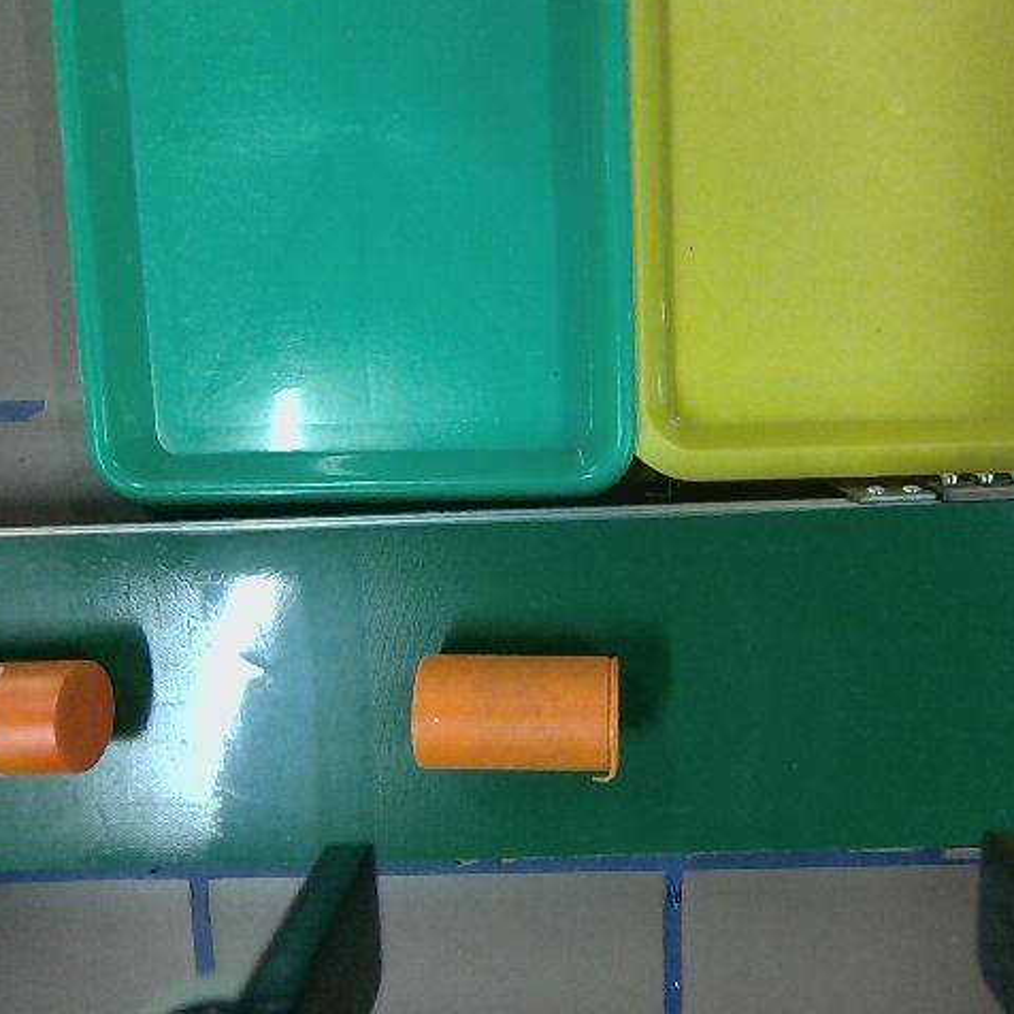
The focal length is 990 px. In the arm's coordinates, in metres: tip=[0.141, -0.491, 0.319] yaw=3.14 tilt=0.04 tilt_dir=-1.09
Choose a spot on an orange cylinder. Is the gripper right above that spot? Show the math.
Orange cylinder: pixel (488, 710)
Where the gripper would land: (641, 594)
Gap right in the image ≈ -0.063 m
Gap up in the image ≈ -0.041 m
Image right, in the arm's axes = (cos(yaw), sin(yaw)) = (cos(3.14), sin(3.14)) = (-1.000, 0.002)
Image up, in the arm's axes = (-sin(yaw), cos(yaw)) = (-0.002, -1.000)
Move = gap right × image right + gap up × image up = -0.063 × (-1.000, 0.002) + (-0.041) × (-0.002, -1.000) = (0.063, 0.041) m
Target = tip + move = (0.141, -0.491) + (0.063, 0.041) = (0.204, -0.450) m
Length of the move = √(0.063² + 0.041²) = 0.075 m
Lined up (within 0.02 m)? 0.075 ≥ 0.02, so no
